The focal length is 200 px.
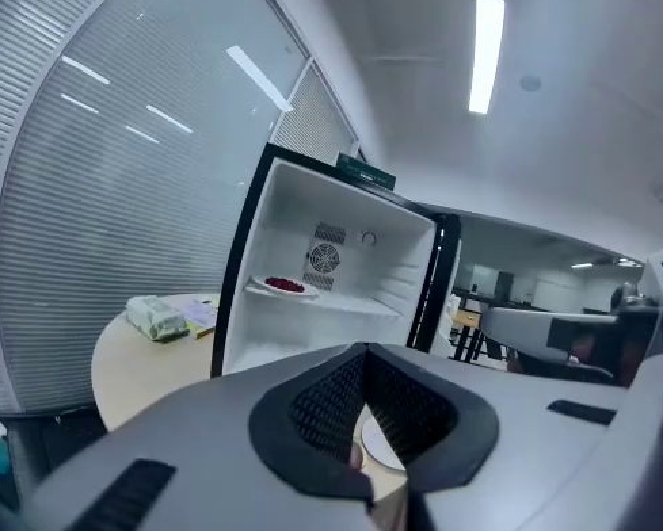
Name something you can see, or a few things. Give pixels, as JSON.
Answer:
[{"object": "red-food plate", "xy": [285, 286]}]

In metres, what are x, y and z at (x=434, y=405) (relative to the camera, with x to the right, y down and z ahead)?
(0.035, 0.051, 0.061)

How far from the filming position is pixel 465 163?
232.8cm

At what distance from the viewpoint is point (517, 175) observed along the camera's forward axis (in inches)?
77.51

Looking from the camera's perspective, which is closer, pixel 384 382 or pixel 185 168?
pixel 384 382

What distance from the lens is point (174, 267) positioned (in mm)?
906

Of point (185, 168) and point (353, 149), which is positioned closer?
point (185, 168)

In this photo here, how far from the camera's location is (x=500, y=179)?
210.8 cm

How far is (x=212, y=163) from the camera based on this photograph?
2.962ft

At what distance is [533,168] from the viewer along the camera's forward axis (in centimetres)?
182.0

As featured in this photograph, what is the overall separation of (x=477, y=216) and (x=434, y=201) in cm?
68.1

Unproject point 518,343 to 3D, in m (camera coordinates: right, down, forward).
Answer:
(0.123, 0.057, 0.102)

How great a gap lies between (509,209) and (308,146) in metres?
2.71

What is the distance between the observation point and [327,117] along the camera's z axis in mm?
1528

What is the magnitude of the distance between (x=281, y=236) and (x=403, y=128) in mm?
3136

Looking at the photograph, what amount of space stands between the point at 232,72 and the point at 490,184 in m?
3.12

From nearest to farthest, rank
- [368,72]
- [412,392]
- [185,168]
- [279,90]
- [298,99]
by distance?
[412,392] → [185,168] → [279,90] → [298,99] → [368,72]

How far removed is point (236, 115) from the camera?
898 mm
